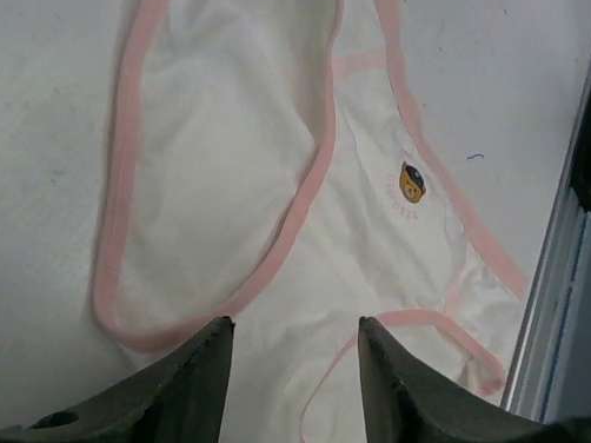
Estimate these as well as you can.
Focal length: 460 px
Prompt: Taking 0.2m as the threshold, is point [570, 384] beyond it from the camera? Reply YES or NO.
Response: YES

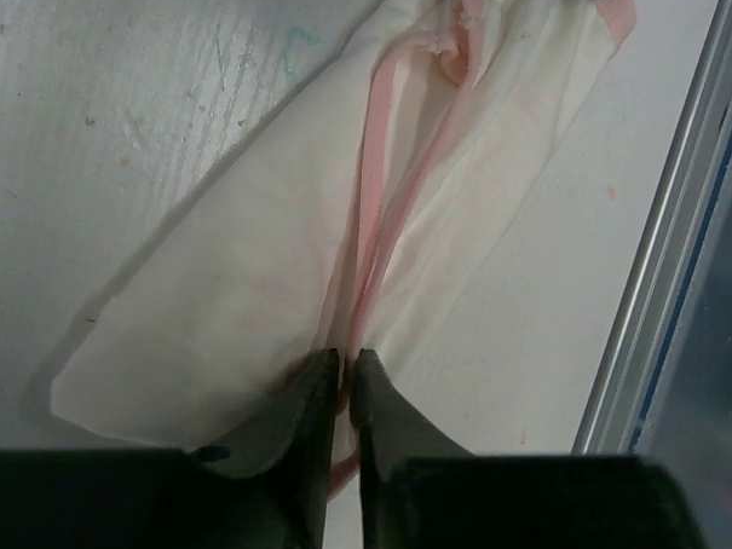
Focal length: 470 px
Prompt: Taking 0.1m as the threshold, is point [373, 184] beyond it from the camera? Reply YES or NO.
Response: YES

